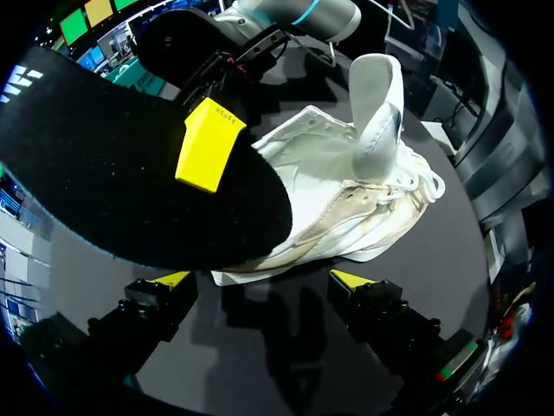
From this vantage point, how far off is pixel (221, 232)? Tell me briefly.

Close to 80 millimeters.

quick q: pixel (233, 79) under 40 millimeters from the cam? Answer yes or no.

No

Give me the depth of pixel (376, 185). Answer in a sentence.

I'd say 98 millimeters.

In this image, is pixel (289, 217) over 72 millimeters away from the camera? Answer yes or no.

Yes

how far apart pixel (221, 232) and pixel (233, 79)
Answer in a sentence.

That's roughly 90 millimeters.

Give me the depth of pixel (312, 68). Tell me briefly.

About 365 millimeters from the camera.

